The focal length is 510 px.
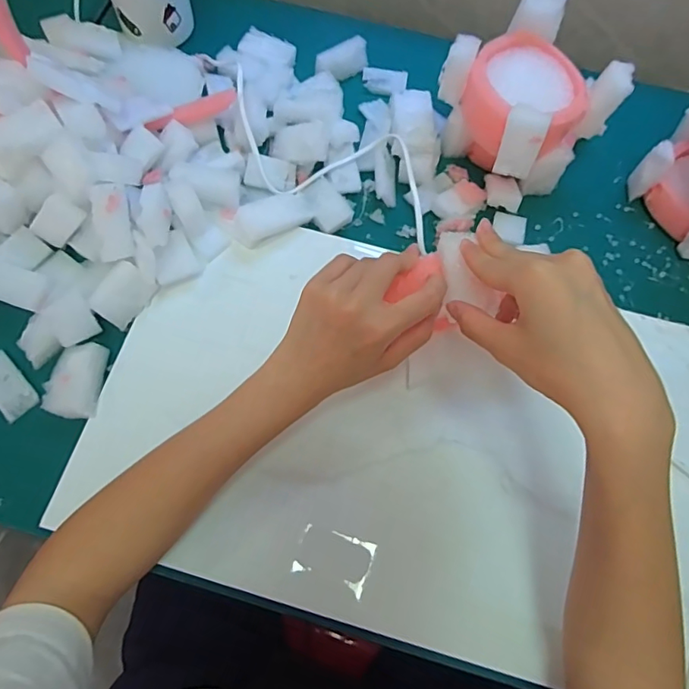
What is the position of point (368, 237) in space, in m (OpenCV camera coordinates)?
(0.022, -0.100, 0.478)

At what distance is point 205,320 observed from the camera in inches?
17.82

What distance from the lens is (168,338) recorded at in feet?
1.442

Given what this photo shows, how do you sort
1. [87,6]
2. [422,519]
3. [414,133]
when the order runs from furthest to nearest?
[87,6] > [414,133] > [422,519]

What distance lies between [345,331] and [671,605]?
226mm

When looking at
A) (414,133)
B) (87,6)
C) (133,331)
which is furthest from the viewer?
(87,6)

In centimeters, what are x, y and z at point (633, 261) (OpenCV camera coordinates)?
(26.7, -7.7, 48.0)

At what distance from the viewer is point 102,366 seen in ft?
1.331

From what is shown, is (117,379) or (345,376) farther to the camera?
(117,379)

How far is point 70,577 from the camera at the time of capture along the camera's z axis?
30.3 centimetres

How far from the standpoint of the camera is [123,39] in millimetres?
511

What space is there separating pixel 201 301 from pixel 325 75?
0.268m

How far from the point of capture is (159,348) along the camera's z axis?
1.430 ft

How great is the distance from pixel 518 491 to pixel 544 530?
0.031 meters

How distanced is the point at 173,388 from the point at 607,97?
438 mm

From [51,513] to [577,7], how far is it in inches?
30.20

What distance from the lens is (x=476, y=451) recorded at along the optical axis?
401 millimetres

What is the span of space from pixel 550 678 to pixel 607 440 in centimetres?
21.2

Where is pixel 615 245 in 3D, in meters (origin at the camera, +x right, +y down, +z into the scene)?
(0.254, -0.093, 0.486)

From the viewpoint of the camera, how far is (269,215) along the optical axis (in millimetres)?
454

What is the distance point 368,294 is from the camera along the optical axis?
309 millimetres

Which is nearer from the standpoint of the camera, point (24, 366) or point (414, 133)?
point (24, 366)

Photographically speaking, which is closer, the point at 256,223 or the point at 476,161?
the point at 256,223
